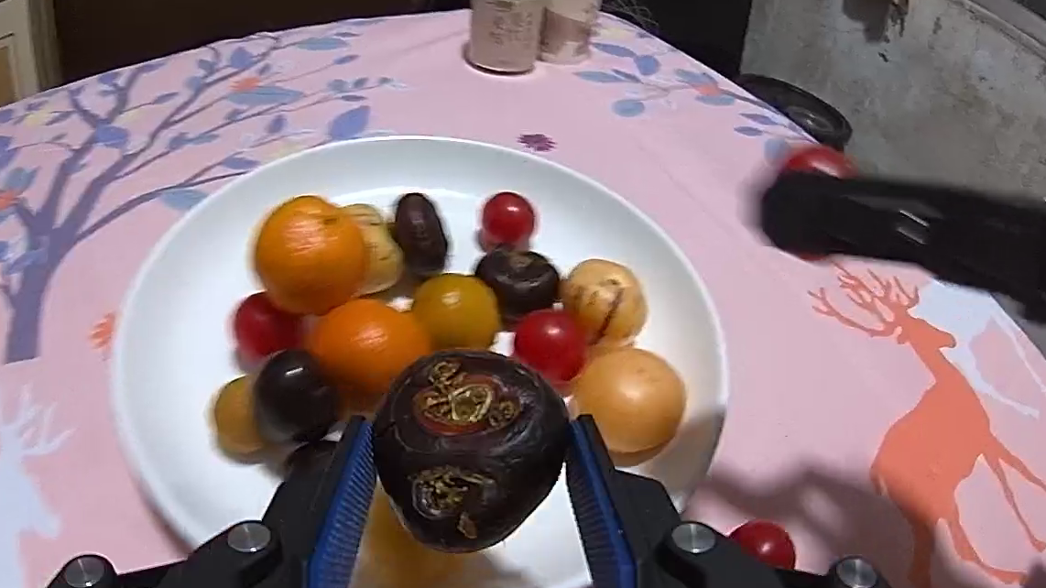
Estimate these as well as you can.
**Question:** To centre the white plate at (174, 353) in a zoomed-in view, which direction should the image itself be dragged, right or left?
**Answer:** right

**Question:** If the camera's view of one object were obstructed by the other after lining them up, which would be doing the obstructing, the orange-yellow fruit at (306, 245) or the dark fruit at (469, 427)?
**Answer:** the dark fruit

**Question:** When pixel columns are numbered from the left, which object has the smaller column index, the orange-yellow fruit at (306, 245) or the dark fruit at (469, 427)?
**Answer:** the orange-yellow fruit

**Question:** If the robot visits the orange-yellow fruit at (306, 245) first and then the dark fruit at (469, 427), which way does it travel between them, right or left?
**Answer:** right

